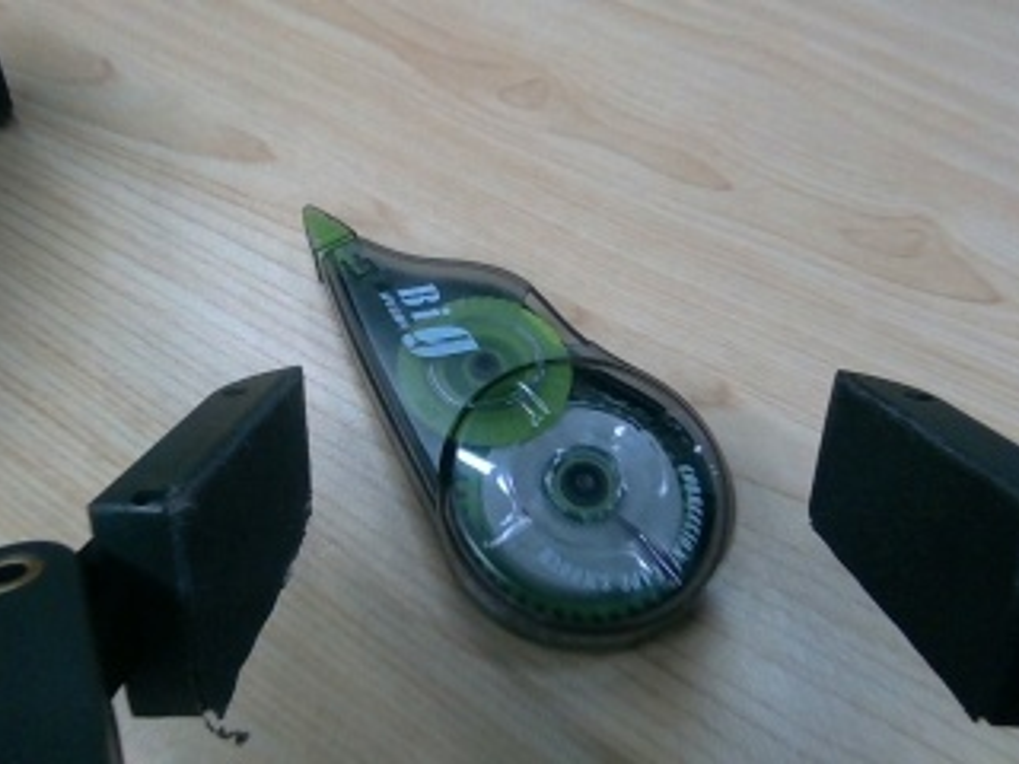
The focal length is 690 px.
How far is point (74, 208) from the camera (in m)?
0.150
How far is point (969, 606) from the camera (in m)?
0.071
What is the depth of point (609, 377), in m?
0.122
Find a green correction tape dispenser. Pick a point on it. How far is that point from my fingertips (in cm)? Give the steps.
Where the fingertips would meet: pixel (547, 421), depth ≈ 11.2 cm
Green correction tape dispenser: pixel (562, 453), depth ≈ 11.4 cm
Forward = object depth − fingertip depth = 11.4 − 11.2 = 0.2 cm
Right of the fingertips ≈ 0.3 cm
Down from the fingertips ≈ 0.5 cm
Straight-line distance = √(forward² + right² + down²) = √(0.2² + 0.3² + 0.5²) = 0.6 cm
